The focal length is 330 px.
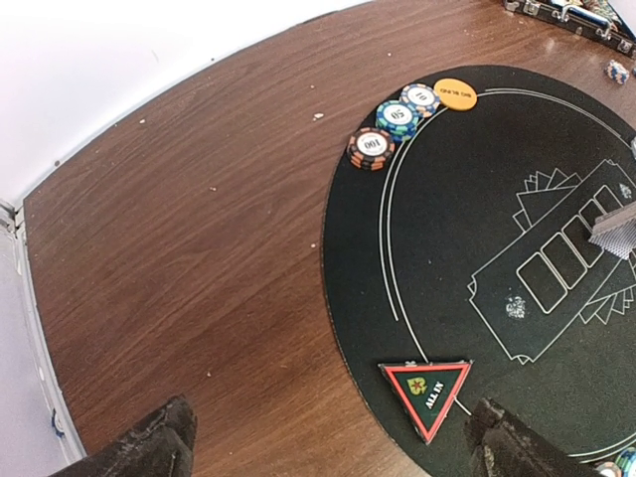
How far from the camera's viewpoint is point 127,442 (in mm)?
62

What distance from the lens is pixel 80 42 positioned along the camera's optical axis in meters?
0.260

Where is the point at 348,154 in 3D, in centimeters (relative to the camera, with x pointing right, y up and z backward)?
(1.9, 8.5, -29.3)

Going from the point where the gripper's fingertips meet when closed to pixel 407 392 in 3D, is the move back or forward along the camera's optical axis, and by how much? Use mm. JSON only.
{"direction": "forward", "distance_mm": 115}

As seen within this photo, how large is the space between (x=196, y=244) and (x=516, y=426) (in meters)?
0.264

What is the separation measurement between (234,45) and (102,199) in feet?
0.870

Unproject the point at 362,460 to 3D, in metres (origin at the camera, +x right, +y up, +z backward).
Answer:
(0.025, -0.149, -0.202)

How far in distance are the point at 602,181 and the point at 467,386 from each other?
0.271m

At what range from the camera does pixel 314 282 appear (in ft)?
0.835

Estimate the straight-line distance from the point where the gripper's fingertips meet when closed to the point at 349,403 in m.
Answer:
0.139

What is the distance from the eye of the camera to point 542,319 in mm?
229

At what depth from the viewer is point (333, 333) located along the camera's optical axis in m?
0.239

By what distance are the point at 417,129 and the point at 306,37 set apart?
0.214 metres

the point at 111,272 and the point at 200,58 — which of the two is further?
the point at 200,58

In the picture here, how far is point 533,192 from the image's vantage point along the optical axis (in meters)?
0.273

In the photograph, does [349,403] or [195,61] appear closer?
[349,403]

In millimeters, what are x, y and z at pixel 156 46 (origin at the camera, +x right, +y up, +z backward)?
(-213, 253, -329)

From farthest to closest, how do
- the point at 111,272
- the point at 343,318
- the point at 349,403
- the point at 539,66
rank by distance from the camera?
the point at 539,66
the point at 111,272
the point at 343,318
the point at 349,403

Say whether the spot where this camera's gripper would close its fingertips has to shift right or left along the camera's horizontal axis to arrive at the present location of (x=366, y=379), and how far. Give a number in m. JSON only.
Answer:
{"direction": "right", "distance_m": 0.026}

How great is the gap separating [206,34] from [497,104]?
0.370 meters

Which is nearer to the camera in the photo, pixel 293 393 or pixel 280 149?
pixel 293 393

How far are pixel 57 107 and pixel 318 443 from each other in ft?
1.515

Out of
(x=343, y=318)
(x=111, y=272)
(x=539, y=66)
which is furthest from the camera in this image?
(x=539, y=66)

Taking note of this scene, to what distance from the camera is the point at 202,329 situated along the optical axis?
24.4 cm

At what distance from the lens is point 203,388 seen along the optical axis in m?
0.227

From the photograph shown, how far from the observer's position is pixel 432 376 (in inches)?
8.31

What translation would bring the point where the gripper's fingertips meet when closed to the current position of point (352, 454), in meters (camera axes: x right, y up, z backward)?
(0.016, -0.091, -0.111)
